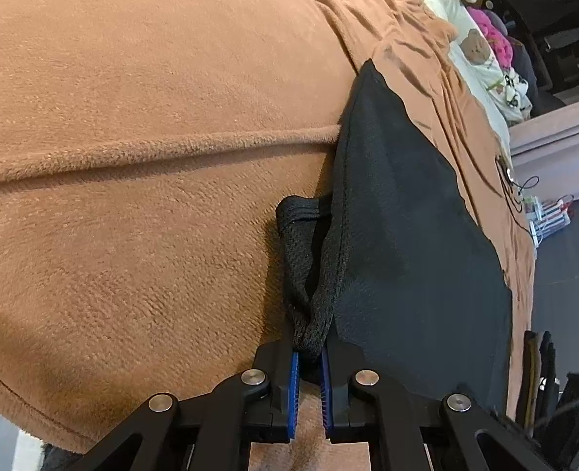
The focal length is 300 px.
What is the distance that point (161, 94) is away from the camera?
118mm

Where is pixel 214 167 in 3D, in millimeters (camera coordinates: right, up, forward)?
(-33, 30, 128)

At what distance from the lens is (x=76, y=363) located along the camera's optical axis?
0.073 meters

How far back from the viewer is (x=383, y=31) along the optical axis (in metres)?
0.395

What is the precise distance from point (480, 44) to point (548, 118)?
1.966ft

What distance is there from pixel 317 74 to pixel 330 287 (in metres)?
0.173

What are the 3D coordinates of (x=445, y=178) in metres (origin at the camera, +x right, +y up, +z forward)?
(0.188, 0.070, 0.325)

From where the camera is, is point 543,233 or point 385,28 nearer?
point 385,28

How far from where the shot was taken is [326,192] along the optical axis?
0.174 meters

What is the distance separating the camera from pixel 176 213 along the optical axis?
112 mm

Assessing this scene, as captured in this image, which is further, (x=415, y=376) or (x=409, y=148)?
(x=409, y=148)

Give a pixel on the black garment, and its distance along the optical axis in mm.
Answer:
(401, 214), 214 mm

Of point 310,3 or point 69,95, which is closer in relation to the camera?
point 69,95

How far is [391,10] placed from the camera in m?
0.464

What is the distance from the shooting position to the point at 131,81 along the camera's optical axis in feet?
0.355

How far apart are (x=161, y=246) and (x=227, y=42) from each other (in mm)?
132

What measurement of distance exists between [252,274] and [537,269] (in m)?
2.161

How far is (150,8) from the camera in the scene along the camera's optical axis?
121 millimetres
